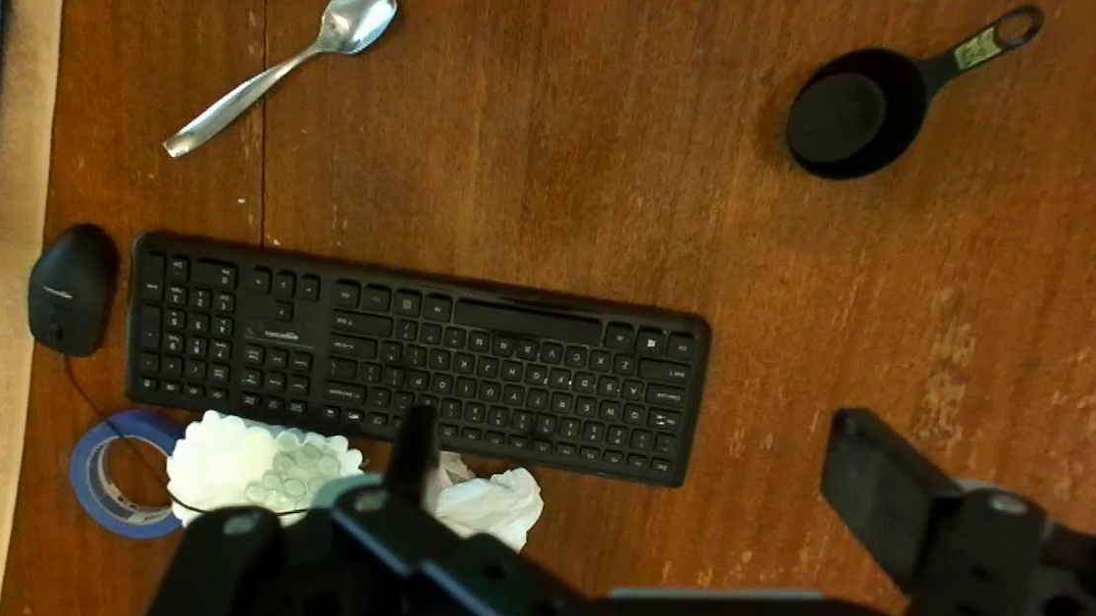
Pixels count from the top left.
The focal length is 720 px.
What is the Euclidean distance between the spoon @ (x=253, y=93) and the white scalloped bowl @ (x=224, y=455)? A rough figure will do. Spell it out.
twenty-seven centimetres
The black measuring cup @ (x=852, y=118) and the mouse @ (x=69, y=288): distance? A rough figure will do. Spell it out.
fifty-nine centimetres
